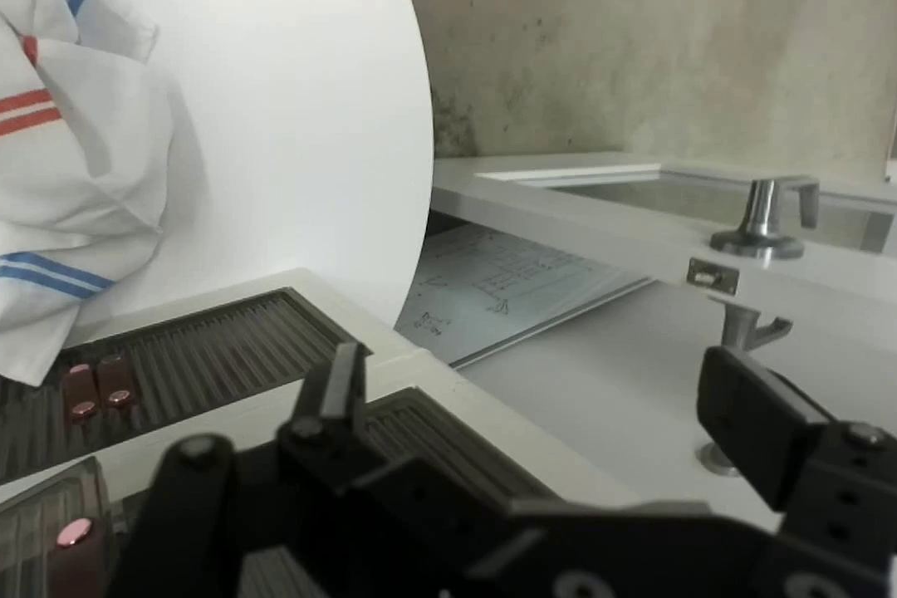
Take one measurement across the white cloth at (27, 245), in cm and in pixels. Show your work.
Real size ≈ 27.0 cm
Edge pixels: (27, 37), (27, 383)
Size in the image = 383 - 37 = 346 px
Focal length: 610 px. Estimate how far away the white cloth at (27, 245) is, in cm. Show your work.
Distance = focal length * real size / size in the image = 610 * 27.0 / 346 = 47.6 cm
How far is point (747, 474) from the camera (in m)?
0.139
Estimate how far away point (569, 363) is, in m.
1.072
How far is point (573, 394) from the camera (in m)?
0.972
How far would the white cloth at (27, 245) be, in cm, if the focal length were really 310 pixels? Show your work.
Distance = focal length * real size / size in the image = 310 * 27.0 / 346 = 24.2 cm
